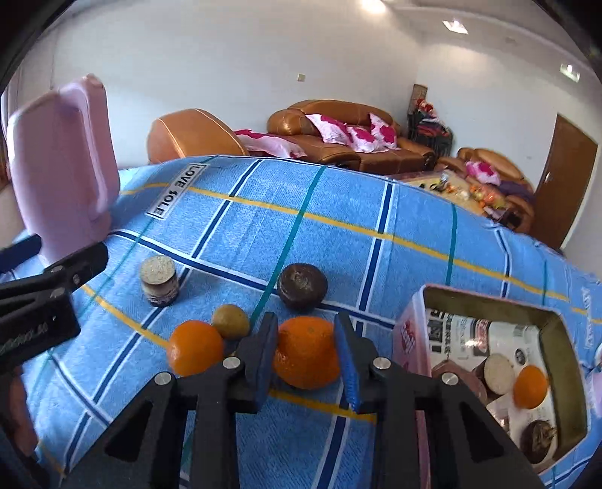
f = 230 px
> Does the dark brown wrinkled fruit located at [301, 286] have a width larger than 0.016 m?
Yes.
> How far does the dark brown wrinkled fruit located at [301, 286] lie from the point of view of this shot?
The z-distance from the camera to the dark brown wrinkled fruit located at [301, 286] is 0.167 m.
> How far off is the bigger orange located at [306, 360] from whoever took this picture?
The depth of the bigger orange located at [306, 360] is 0.115 m.
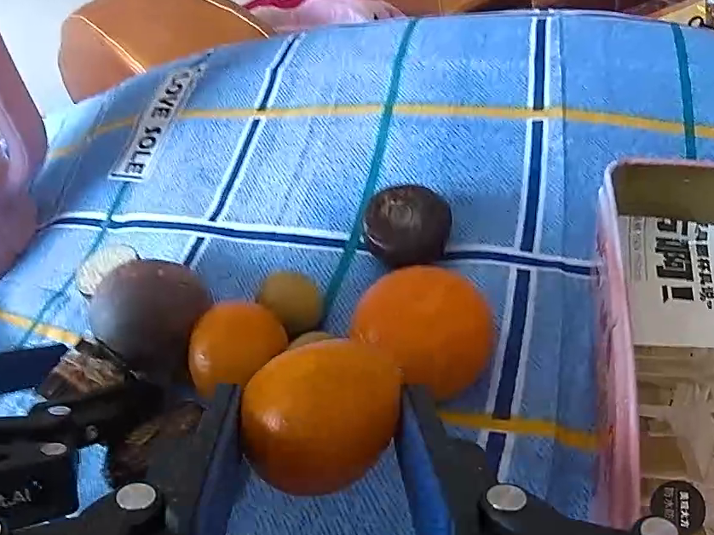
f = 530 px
> Does the orange located at [320, 411] have a width larger than 0.014 m?
Yes.
> How far does the orange located at [320, 411] lie from the point of view of this shot?
The z-distance from the camera to the orange located at [320, 411] is 0.104 m.
